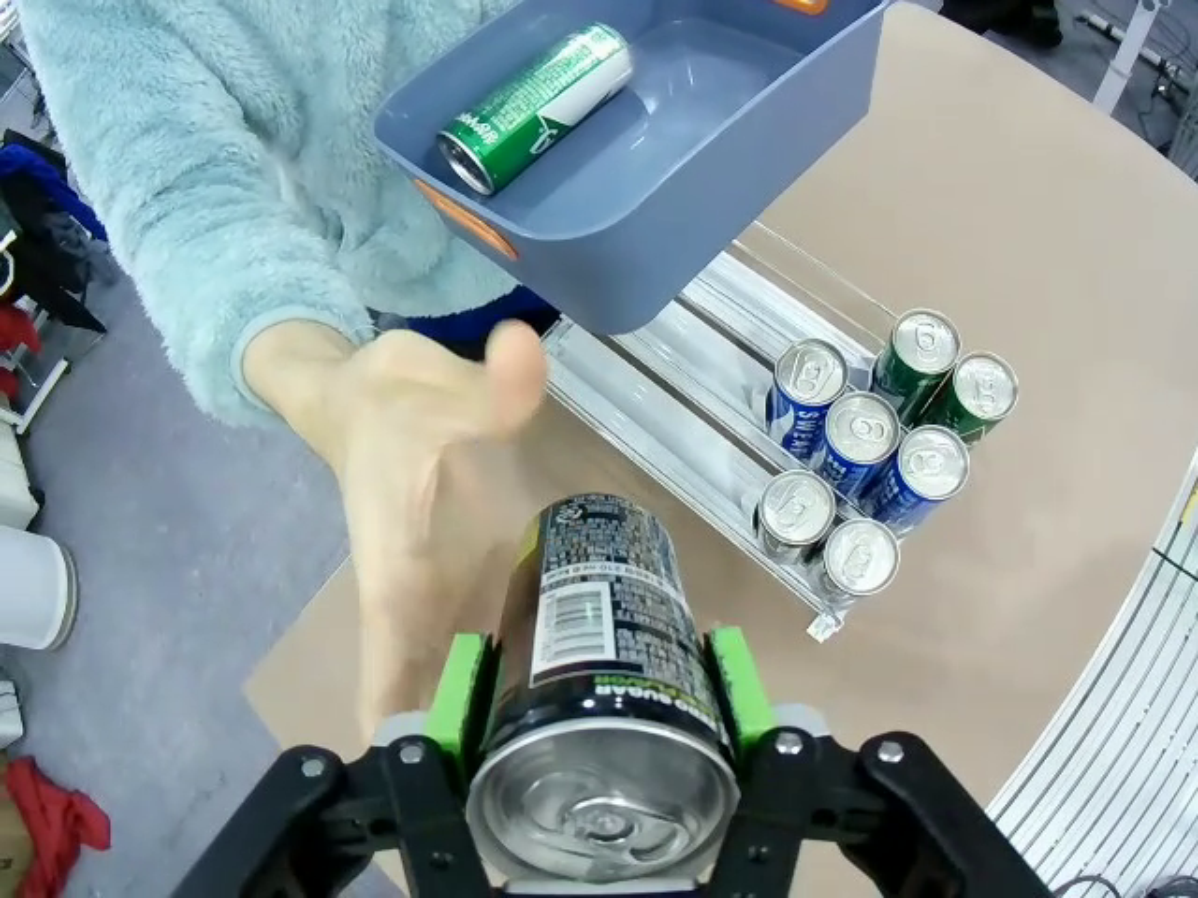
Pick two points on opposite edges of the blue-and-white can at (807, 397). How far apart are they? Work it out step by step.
Actual size ~ 4.2 cm
Opposite edges: (773, 382), (827, 407)
Size in pixels = sqrt((827 - 773)**2 + (407 - 382)**2) = 60 px
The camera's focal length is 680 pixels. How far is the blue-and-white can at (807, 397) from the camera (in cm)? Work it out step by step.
Distance = focal length * actual size / size in pixels = 680 * 4.2 / 60 = 47.6 cm
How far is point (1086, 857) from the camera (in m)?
0.514
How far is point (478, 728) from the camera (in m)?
0.121
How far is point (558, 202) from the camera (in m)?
0.399
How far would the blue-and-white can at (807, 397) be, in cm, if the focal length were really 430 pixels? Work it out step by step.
Distance = focal length * actual size / size in pixels = 430 * 4.2 / 60 = 30.1 cm
